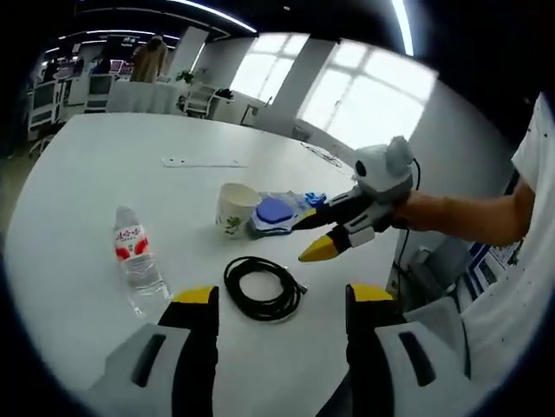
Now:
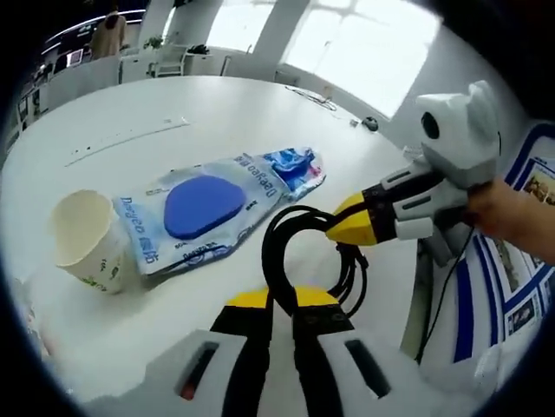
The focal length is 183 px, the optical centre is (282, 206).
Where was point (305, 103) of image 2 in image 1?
[318, 161]
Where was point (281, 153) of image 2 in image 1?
[306, 194]
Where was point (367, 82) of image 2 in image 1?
[370, 140]
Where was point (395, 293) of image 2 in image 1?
[375, 274]
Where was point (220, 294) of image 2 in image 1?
[287, 247]
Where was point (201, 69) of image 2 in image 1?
[224, 113]
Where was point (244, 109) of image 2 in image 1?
[279, 163]
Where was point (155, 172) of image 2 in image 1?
hidden
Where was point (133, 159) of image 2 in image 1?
[224, 179]
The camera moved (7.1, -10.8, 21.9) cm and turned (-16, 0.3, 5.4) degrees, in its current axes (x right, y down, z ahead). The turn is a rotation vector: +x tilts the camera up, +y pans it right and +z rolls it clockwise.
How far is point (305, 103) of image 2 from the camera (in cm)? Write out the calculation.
Match in image 1: (318, 161)
Lens distortion: too large to triangulate
Depth ≈ 91.5 cm
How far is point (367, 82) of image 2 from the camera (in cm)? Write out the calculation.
Match in image 1: (370, 140)
Lens distortion: too large to triangulate
Depth ≈ 161.3 cm
